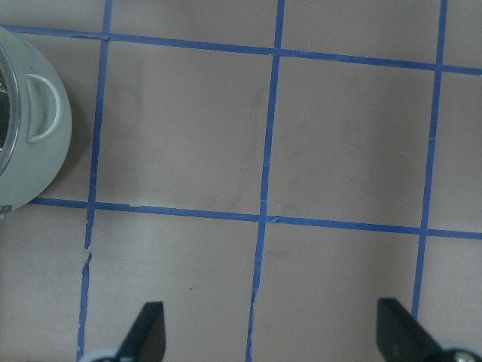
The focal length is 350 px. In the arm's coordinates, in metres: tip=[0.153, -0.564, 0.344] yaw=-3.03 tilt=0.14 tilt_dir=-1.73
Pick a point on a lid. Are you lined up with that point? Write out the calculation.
Lid: at (9, 86)
Where the gripper would land: (244, 229)
Gap right in the picture: about -0.247 m
Gap up in the picture: about 0.171 m
Picture right, in the arm's axes = (cos(yaw), sin(yaw)) = (cos(-3.03), sin(-3.03)) = (-0.994, -0.111)
Picture up, in the arm's axes = (-sin(yaw), cos(yaw)) = (0.111, -0.994)
Move = gap right * picture right + gap up * picture up = -0.247 * (-0.994, -0.111) + 0.171 * (0.111, -0.994) = (0.264, -0.143) m
New position = tip + move = (0.153, -0.564) + (0.264, -0.143) = (0.417, -0.707) m
Distance to move = sqrt(0.264^2 + (-0.143)^2) = 0.300 m
Lined up (within 0.02 m)? 0.300 >= 0.02, so no
